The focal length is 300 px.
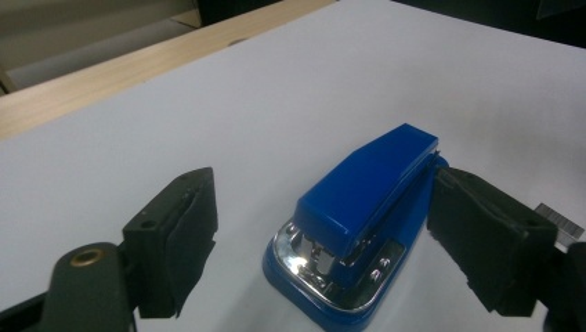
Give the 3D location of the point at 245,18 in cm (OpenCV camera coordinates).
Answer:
(-7.0, -21.5, 43.6)

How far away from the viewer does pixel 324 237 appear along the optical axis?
0.104m

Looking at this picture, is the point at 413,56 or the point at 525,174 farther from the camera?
the point at 413,56

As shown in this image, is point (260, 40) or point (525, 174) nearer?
point (525, 174)

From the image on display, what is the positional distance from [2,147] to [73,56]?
1260 millimetres

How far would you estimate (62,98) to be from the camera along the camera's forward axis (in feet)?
0.880

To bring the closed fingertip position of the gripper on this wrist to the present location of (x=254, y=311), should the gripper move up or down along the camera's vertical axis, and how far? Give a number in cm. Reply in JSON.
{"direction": "down", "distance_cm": 5.8}

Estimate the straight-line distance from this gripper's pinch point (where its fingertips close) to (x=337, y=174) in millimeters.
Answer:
10

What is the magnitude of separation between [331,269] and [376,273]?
0.025 metres

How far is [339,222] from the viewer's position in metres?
0.102

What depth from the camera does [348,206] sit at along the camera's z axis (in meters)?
0.107

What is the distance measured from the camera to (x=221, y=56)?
0.302m

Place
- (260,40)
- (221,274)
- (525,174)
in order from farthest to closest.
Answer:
(260,40), (525,174), (221,274)

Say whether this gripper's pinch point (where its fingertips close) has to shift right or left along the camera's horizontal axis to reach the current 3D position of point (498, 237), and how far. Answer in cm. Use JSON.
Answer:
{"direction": "right", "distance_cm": 4.0}

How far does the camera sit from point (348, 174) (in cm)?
11.9

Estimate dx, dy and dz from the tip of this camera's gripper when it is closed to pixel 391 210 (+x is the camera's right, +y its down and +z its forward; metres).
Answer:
(0.042, 0.016, 0.043)

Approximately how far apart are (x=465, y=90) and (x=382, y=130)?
0.121m

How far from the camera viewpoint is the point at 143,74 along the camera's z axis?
310mm

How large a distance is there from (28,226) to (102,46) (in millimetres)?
1379

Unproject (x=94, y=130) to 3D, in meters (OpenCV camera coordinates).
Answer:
(-0.140, -0.025, 0.210)

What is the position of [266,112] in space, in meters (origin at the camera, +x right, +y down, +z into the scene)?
(-0.022, -0.043, 0.239)

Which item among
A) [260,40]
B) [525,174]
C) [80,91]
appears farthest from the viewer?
[260,40]

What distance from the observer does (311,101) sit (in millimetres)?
256

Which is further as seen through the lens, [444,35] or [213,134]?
[444,35]

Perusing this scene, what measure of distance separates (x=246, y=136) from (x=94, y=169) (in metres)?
0.098

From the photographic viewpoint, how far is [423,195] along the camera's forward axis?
6.90 inches

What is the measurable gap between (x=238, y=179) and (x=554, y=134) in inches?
10.32
